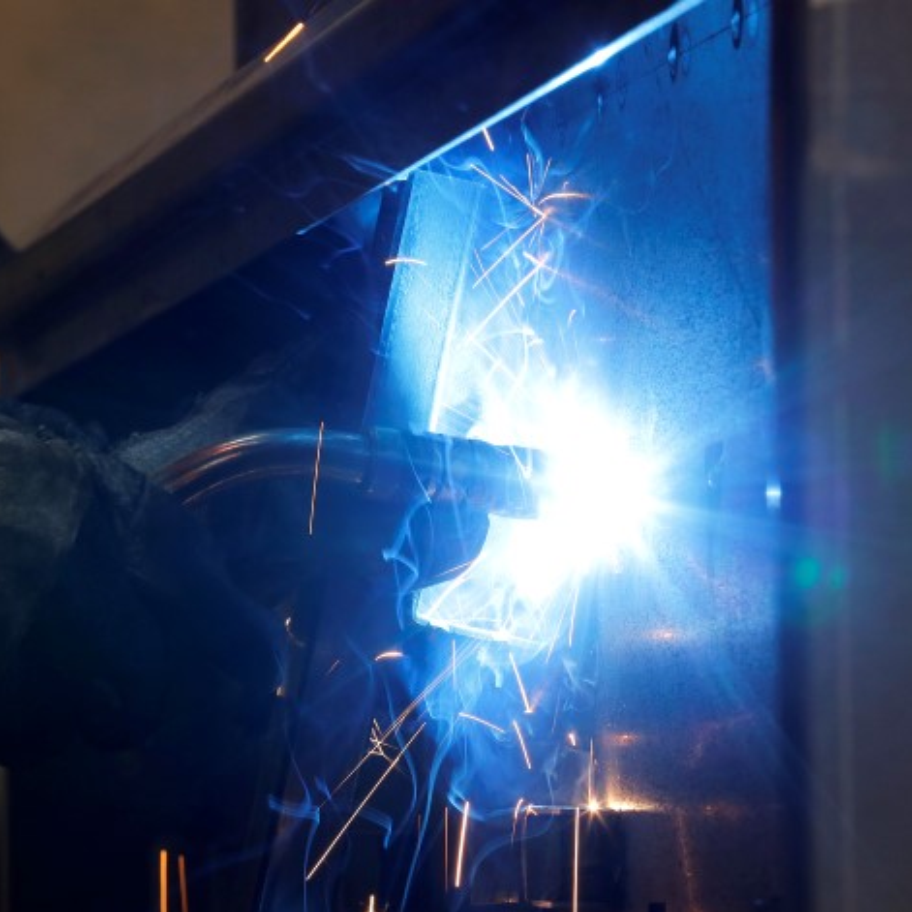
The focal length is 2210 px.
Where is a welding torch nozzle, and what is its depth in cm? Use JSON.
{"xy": [368, 467], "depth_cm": 78.6}
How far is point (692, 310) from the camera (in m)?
0.747
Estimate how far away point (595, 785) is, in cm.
77.2
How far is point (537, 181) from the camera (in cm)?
84.7
